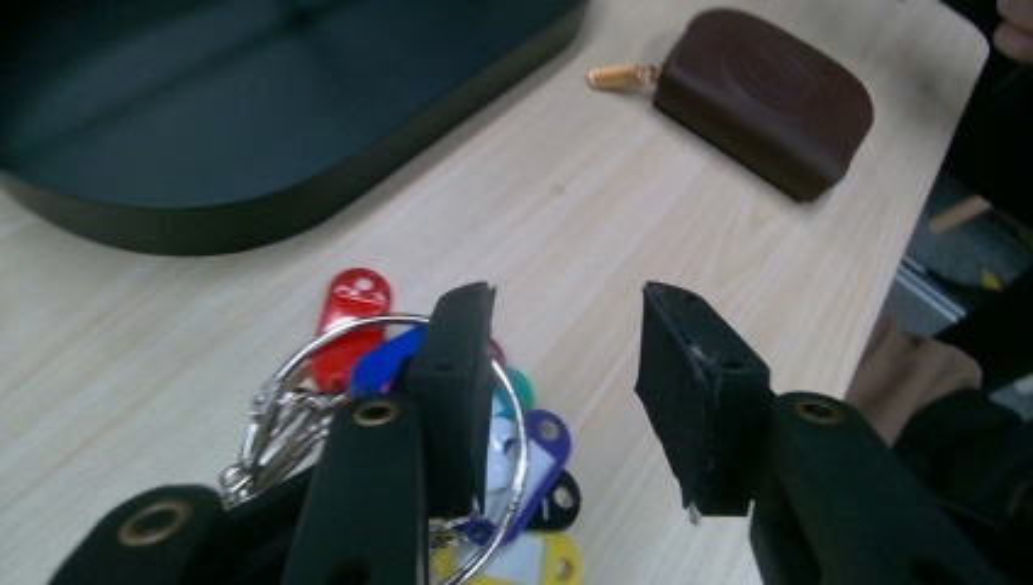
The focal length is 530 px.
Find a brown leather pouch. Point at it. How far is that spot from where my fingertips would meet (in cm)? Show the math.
Where the fingertips would meet: pixel (561, 328), depth ≈ 11.4 cm
Brown leather pouch: pixel (751, 88), depth ≈ 25.9 cm
Forward = object depth − fingertip depth = 25.9 − 11.4 = 14.5 cm
Right of the fingertips ≈ 10.6 cm
Down from the fingertips ≈ -10.8 cm
Straight-line distance = √(forward² + right² + down²) = √(14.5² + 10.6² + (-10.8)²) = 21.0 cm
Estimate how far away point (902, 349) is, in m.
0.32
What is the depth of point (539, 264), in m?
0.21
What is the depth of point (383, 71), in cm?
23.6
